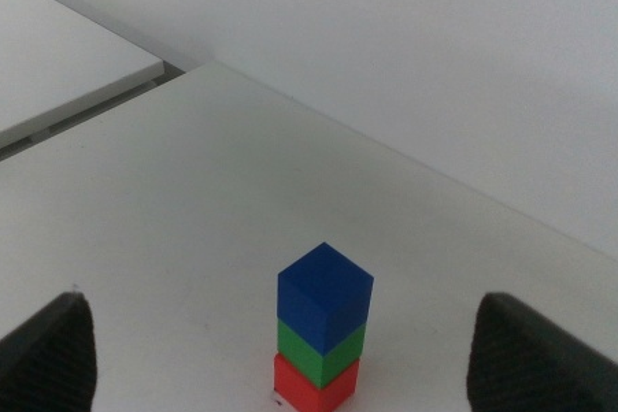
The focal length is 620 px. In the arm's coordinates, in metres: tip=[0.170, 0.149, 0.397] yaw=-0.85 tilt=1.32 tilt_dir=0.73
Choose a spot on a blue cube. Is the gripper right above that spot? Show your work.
Blue cube: at (325, 294)
Spot straight below the gripper: below the image
Gap right in the image ≈ 0.045 m
Gap up in the image ≈ 0.232 m
Image right, in the arm's axes = (cos(yaw), sin(yaw)) = (cos(-0.85), sin(-0.85)) = (0.660, -0.751)
Image up, in the arm's axes = (-sin(yaw), cos(yaw)) = (0.751, 0.660)
Move = gap right · image right + gap up · image up = 0.045 · (0.660, -0.751) + 0.232 · (0.751, 0.660) = (0.204, 0.119) m
Goal = tip + move = (0.170, 0.149) + (0.204, 0.119) = (0.374, 0.268) m
Distance to move = √(0.204² + 0.119²) = 0.236 m
Lined up (within 0.02 m)? 0.236 ≥ 0.02, so no
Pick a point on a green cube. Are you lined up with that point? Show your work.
Green cube: at (322, 368)
Spot straight below the gripper: below the image
Gap right in the image ≈ 0.046 m
Gap up in the image ≈ 0.225 m
Image right, in the arm's axes = (cos(yaw), sin(yaw)) = (cos(-0.85), sin(-0.85)) = (0.660, -0.751)
Image up, in the arm's axes = (-sin(yaw), cos(yaw)) = (0.751, 0.660)
Move = gap right · image right + gap up · image up = 0.046 · (0.660, -0.751) + 0.225 · (0.751, 0.660) = (0.199, 0.114) m
Goal = tip + move = (0.170, 0.149) + (0.199, 0.114) = (0.369, 0.263) m
Distance to move = √(0.199² + 0.114²) = 0.229 m
Lined up (within 0.02 m)? 0.229 ≥ 0.02, so no
